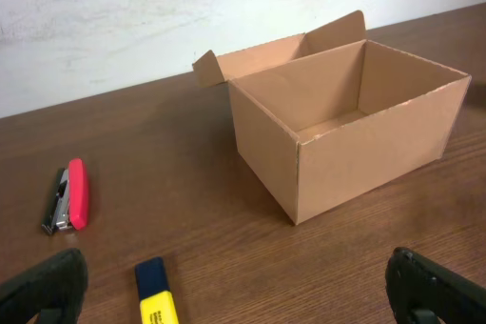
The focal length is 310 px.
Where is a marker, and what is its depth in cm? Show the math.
Location: (157, 308)
Edges: (140, 297), (169, 289)
Size in pixels = sqrt((169 - 140)^2 + (297 - 289)^2) = 30 px
Physical size: about 2.3 cm
Distance from the camera = focal length * physical size / size in pixels = 310 * 2.3 / 30 = 23.8 cm
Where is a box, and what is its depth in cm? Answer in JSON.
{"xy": [345, 104], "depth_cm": 42.6}
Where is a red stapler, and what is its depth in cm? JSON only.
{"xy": [66, 215], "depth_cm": 32.0}
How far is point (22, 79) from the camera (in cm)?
53.0
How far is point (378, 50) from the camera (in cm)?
37.2
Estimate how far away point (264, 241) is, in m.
0.289
